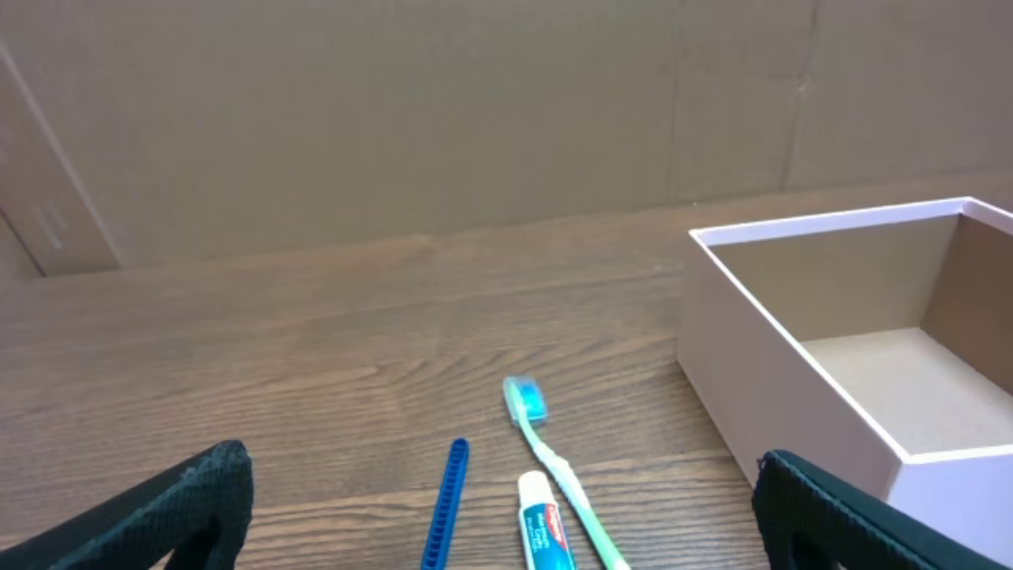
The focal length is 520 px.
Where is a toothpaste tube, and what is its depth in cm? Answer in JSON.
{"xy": [543, 535], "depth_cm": 24.0}
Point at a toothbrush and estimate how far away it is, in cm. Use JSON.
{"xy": [526, 402], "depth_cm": 33.0}
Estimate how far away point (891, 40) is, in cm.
54.7
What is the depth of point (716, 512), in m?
0.267
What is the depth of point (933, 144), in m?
0.610
